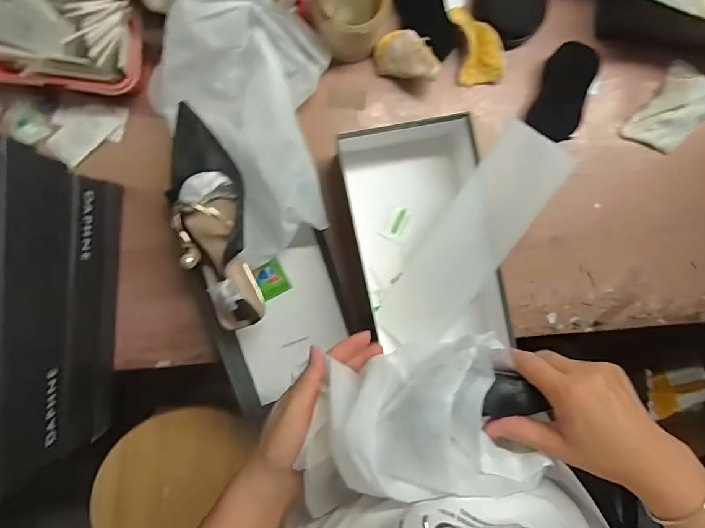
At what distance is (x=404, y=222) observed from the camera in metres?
0.572

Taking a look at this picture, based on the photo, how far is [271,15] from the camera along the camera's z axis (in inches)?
18.44

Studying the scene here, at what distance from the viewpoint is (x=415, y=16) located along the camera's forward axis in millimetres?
634

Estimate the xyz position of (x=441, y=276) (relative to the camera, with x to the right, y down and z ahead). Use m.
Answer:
(0.110, 0.015, 0.528)

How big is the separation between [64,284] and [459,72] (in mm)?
518

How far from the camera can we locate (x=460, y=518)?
11.60 inches

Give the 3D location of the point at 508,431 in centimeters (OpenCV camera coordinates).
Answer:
(12.8, 13.6, 34.6)

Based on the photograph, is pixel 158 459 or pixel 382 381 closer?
pixel 382 381

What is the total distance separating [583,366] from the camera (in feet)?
1.093

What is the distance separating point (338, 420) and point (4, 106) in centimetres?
54.9

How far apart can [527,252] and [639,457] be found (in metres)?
0.318

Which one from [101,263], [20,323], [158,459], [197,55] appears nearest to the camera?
[20,323]

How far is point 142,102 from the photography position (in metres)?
0.554

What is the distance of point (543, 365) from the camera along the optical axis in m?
0.337

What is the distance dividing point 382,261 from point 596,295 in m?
0.302

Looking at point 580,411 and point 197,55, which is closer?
point 580,411

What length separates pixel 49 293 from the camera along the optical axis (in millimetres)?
442

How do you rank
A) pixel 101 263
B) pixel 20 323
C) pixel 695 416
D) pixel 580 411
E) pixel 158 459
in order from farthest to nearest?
pixel 695 416 → pixel 158 459 → pixel 101 263 → pixel 20 323 → pixel 580 411

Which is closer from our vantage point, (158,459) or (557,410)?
(557,410)

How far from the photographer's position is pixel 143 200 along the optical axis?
22.69 inches

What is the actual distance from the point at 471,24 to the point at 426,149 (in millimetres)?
163

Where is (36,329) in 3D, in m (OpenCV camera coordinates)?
(-0.286, 0.060, 0.426)

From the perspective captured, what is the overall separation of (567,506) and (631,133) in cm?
48.5
